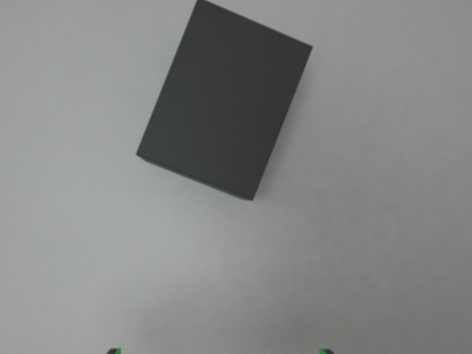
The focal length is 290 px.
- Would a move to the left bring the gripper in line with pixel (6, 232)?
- Yep.
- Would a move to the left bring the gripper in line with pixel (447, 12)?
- Nope.
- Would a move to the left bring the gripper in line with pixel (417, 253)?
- Nope.
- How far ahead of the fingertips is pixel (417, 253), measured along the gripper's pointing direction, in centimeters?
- Pixel (417, 253) is 3.0cm ahead.
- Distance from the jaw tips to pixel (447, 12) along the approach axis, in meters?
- Estimated 0.032m.
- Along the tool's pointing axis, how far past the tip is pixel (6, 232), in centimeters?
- 2.4cm from the fingertips.
